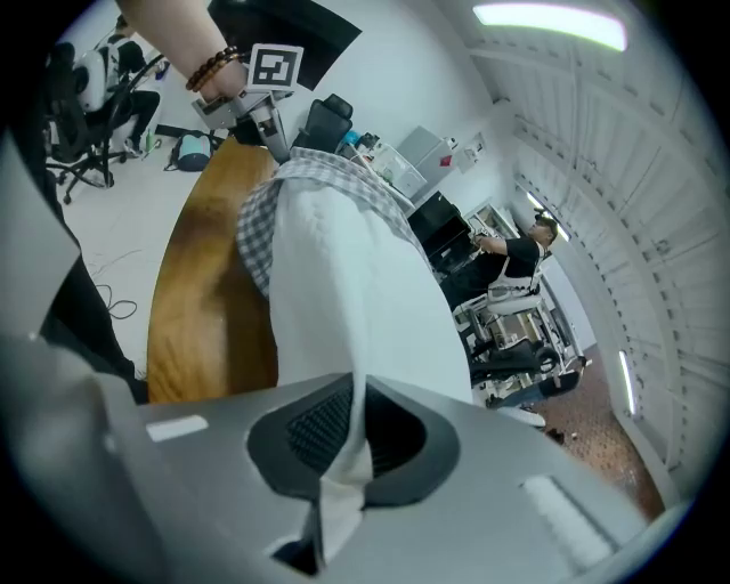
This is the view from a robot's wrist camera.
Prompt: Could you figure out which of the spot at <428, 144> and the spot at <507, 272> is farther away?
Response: spot at <428, 144>

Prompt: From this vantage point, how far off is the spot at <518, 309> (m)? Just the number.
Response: 0.91

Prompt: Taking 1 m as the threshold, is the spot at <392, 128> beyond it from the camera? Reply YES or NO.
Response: YES

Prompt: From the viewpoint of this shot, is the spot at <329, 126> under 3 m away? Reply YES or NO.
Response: YES

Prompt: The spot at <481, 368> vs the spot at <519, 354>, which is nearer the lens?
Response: spot at <481, 368>

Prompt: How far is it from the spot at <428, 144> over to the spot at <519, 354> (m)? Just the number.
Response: 2.72

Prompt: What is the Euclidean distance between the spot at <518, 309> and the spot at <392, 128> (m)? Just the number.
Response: 2.17

